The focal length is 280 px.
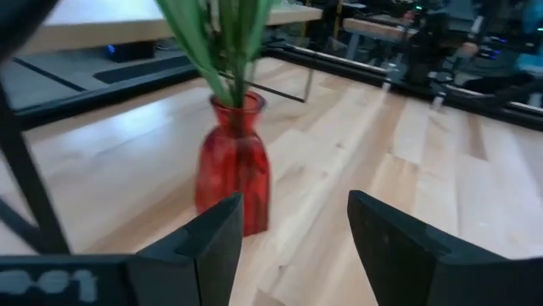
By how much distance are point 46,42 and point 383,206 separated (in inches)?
6.76

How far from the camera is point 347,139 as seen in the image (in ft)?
1.280

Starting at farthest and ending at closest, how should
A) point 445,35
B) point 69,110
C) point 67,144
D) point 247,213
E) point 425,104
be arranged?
point 425,104 → point 445,35 → point 69,110 → point 67,144 → point 247,213

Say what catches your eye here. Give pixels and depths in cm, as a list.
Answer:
- red vase (233, 166): 19.0 cm

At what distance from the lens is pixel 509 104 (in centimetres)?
54.2

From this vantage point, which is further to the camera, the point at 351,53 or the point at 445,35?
the point at 351,53

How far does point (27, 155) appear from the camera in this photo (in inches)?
5.37

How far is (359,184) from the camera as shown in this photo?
30.5 cm

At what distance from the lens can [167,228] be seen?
0.222 metres

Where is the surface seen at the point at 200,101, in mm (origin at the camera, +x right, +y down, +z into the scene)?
(-115, -85, 434)

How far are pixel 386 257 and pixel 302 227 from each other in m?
0.168

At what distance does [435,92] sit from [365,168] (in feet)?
1.136

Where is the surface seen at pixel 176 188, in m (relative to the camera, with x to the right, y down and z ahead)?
(-0.092, 0.031, 0.262)

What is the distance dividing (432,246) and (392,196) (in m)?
0.249

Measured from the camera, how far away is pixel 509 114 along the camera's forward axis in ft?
1.723

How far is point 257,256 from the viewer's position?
0.211 metres

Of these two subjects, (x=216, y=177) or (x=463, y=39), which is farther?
(x=463, y=39)

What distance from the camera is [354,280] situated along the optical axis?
20.3 centimetres
